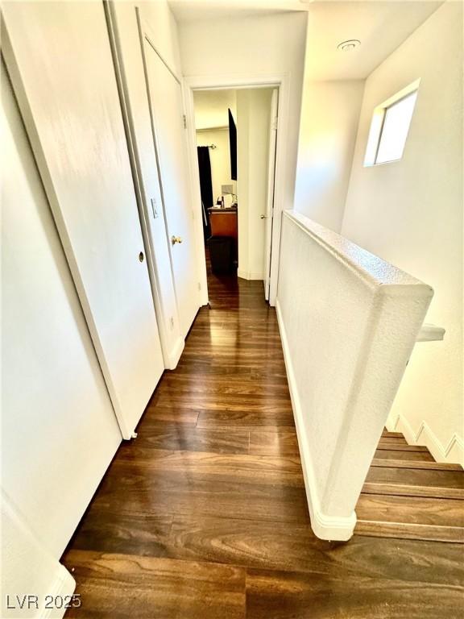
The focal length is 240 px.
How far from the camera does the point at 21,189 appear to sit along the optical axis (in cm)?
74

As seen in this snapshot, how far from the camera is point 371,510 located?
3.25 ft

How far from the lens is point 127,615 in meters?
0.79

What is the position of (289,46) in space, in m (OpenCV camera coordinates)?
(0.46, -2.11, 1.91)

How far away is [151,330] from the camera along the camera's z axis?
160cm

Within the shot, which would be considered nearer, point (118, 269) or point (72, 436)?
point (72, 436)

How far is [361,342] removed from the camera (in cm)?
63

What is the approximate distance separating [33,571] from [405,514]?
4.39 ft

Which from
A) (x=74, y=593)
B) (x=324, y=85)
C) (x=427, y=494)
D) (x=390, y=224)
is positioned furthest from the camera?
(x=324, y=85)

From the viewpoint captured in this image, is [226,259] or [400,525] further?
[226,259]

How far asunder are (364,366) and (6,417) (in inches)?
40.0

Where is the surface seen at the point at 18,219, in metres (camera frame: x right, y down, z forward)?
(-0.66, -0.28, 0.73)

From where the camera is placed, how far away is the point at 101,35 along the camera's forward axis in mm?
1039

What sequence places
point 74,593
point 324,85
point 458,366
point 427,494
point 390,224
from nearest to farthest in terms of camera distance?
point 74,593
point 427,494
point 458,366
point 390,224
point 324,85

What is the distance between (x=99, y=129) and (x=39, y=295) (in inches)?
30.7

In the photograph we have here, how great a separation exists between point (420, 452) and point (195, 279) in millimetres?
2321

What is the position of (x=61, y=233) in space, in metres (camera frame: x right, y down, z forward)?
(-0.62, -0.28, 0.87)

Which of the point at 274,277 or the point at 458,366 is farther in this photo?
the point at 274,277

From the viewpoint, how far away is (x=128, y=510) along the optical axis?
1.06 m

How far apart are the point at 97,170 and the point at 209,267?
10.6 feet

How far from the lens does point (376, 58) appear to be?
254cm

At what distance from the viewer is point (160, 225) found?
1.62 metres

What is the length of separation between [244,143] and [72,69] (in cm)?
253
